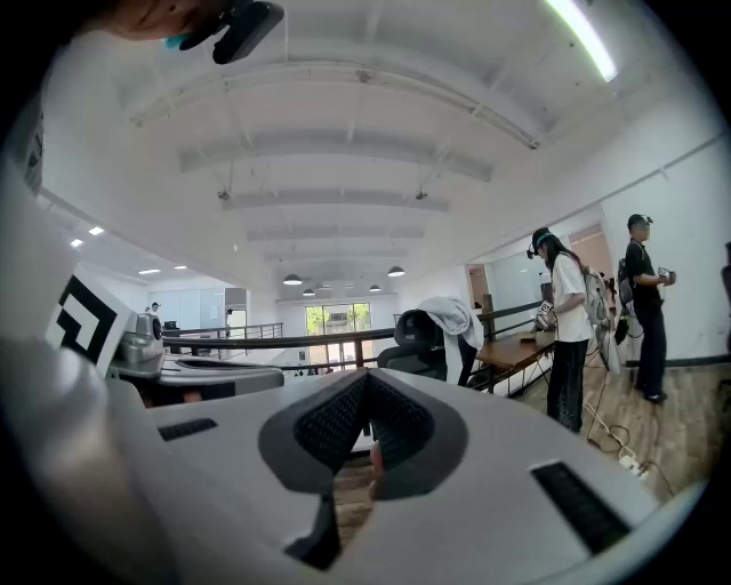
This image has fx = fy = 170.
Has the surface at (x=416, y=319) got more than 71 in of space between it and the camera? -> No.
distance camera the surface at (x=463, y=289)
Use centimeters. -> 484.8
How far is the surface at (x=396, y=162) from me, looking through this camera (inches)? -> 109.6
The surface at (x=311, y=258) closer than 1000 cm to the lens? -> Yes.
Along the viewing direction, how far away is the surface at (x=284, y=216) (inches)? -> 159.3
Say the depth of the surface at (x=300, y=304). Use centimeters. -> 737.0
